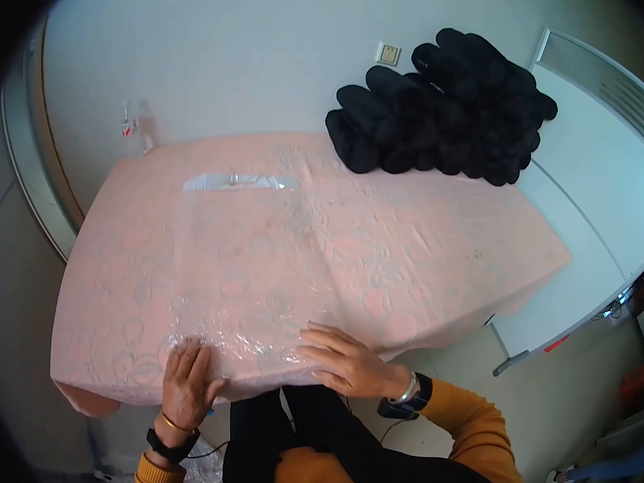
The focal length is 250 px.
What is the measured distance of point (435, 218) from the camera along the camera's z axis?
0.623 meters

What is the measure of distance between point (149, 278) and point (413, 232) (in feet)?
1.962

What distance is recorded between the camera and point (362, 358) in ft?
0.996

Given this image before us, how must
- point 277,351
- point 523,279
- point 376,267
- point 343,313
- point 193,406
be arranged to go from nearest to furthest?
point 193,406 → point 277,351 → point 343,313 → point 376,267 → point 523,279

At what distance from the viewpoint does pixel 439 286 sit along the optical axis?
482mm

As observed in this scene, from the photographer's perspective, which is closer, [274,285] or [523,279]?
[274,285]

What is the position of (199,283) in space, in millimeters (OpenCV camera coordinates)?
(-222, 73, 405)

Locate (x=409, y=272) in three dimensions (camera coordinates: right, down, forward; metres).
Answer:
(0.185, 0.064, 0.499)

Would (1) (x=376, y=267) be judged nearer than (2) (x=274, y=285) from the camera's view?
No

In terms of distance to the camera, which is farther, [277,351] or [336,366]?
[277,351]

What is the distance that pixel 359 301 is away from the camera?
439 mm

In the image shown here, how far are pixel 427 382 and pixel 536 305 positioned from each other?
113.4cm

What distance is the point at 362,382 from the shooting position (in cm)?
28.6

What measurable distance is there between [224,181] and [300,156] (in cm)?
25.8

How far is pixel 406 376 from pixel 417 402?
0.151 ft

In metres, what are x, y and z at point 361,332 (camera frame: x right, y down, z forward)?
(0.065, 0.153, 0.395)

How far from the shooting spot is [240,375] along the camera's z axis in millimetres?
318

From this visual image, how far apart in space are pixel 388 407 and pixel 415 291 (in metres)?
0.239

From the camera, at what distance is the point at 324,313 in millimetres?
407

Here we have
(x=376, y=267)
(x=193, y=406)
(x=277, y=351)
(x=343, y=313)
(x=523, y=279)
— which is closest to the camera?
(x=193, y=406)

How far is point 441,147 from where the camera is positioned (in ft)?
2.339

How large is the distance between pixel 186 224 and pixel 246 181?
189mm

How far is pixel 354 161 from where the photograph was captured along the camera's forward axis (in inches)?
26.82
